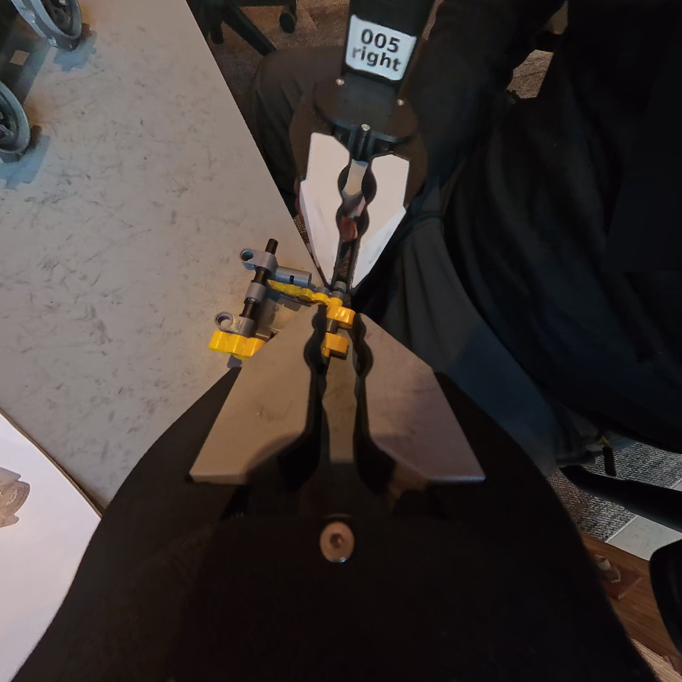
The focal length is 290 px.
**Question:** Work out how far the spot at (369, 404) is from the camera's viewpoint. Use cm. A rough figure will do.
**Answer:** 8

**Question:** Depth-wise, the spot at (595, 547) or the table at (119, 205): which comes first?
**Answer:** table at (119, 205)

**Question:** Measure the straight-line distance from the grey-and-yellow brick assembly at (288, 290) to the table at (119, 205). Use cm. A rough figure will do.
**Answer:** 10

**Question:** The grey-and-yellow brick assembly at (288, 290) — depth? Use cm. A rough figure will do.
**Answer:** 15

**Question:** Please report the distance between the lens and the spot at (349, 144). Use cm. A rough figure will do.
**Answer:** 19

**Question:** How far is the spot at (226, 367) from me, looking through this camera? Use cm. A rough figure will do.
**Answer:** 14

